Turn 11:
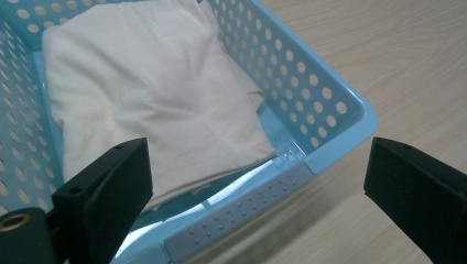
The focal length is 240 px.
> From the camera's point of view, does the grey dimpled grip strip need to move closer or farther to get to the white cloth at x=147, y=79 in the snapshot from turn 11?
farther
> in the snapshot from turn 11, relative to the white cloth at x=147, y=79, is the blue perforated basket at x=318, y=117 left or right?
right
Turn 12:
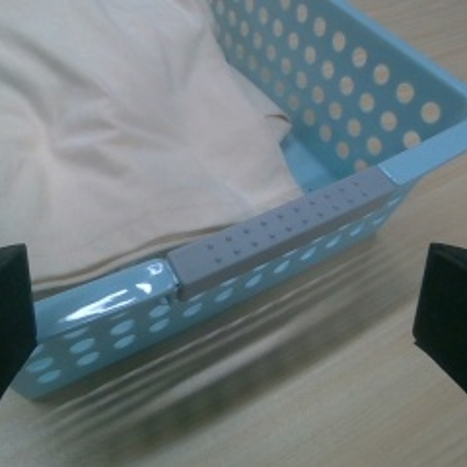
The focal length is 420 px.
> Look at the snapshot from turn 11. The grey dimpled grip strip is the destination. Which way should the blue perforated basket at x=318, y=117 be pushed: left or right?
left
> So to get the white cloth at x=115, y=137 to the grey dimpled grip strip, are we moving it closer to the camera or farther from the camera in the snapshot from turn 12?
closer
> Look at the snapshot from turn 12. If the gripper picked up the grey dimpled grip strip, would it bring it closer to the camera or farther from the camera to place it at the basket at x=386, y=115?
farther
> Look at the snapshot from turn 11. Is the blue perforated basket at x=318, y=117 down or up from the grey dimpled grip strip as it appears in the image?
up
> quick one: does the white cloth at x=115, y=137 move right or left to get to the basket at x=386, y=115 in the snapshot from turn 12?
right
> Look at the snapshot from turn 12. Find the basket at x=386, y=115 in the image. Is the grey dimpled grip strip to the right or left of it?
left
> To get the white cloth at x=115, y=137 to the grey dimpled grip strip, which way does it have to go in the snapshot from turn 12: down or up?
down
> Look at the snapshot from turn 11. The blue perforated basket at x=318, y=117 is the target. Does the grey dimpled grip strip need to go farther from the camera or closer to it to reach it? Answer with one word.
farther
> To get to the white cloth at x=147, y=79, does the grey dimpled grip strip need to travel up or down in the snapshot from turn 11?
up
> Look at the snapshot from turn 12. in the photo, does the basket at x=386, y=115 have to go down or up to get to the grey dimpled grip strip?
down
